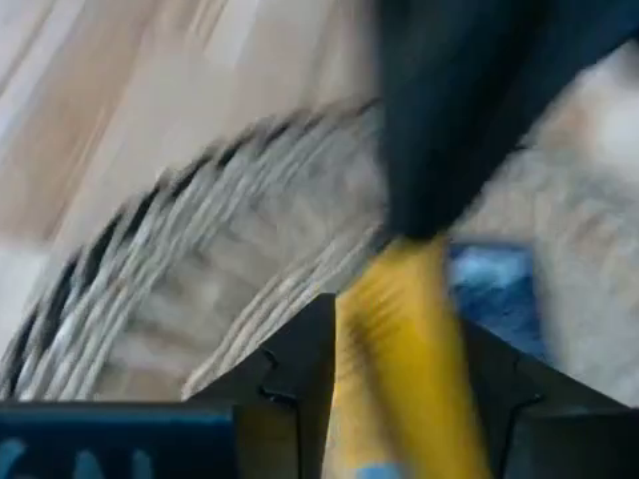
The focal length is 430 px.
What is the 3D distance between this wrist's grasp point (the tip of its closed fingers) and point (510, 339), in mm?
116

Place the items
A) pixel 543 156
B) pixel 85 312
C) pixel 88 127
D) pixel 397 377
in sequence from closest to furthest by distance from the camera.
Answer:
pixel 397 377 < pixel 85 312 < pixel 88 127 < pixel 543 156

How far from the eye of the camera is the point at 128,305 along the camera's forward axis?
0.172 meters

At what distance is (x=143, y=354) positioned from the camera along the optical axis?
0.168 meters

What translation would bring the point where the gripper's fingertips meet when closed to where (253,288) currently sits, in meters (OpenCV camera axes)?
(-0.044, 0.001, 0.076)

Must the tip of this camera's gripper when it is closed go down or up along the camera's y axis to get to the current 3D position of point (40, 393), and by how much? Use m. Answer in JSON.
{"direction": "down", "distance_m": 0.034}

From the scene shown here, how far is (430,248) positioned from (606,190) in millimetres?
238

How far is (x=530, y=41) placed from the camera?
0.246 ft

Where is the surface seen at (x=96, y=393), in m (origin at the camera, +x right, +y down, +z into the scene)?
(-0.081, 0.056, 0.160)

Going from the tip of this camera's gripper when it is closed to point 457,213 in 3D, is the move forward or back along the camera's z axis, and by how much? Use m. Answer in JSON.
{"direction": "back", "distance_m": 0.023}

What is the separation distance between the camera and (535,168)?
248mm

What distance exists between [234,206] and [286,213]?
24mm

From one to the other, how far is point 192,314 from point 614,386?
204 mm

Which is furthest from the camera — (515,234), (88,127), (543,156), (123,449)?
(543,156)

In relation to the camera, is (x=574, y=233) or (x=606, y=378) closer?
(x=606, y=378)

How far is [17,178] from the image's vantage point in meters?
0.186

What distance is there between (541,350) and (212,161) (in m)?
0.180

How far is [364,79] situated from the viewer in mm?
249

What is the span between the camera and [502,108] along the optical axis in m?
0.079

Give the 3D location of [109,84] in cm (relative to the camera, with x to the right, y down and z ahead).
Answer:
(-10.1, -7.5, 21.3)

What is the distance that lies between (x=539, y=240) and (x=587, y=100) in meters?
0.137

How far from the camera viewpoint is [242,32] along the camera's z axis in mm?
243

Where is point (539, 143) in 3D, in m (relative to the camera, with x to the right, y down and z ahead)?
(0.141, -0.062, 0.268)

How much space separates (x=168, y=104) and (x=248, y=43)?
2.36 inches

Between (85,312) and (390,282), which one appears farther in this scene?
(85,312)

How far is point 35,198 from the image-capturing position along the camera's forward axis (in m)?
0.185
